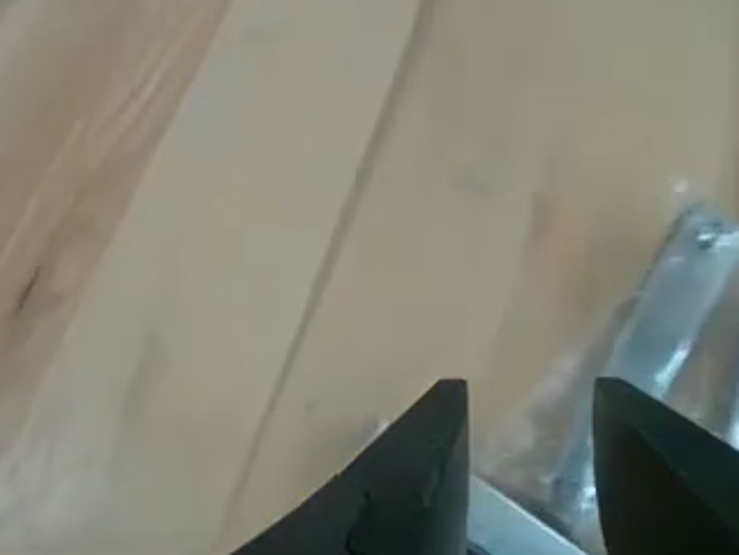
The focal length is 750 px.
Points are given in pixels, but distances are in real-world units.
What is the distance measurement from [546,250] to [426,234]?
30mm

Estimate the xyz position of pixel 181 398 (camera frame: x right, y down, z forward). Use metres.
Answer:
(-0.038, 0.025, 0.159)

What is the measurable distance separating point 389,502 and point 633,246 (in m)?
0.134

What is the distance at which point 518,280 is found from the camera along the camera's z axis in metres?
0.175

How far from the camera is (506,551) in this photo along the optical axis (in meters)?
0.151

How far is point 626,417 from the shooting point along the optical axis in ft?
0.284

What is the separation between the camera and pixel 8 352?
15.9 cm

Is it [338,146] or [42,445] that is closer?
[42,445]

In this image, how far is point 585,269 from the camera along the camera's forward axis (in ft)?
0.584

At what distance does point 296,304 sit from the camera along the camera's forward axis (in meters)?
0.168

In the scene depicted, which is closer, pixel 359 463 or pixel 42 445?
pixel 359 463

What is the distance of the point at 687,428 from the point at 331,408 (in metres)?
0.091

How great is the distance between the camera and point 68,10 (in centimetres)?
18.6

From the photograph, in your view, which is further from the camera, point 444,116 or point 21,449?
point 444,116

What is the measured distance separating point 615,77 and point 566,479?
0.109 meters

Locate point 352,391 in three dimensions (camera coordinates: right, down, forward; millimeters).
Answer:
(-3, 25, 163)

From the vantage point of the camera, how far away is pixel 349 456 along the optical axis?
15.8 centimetres
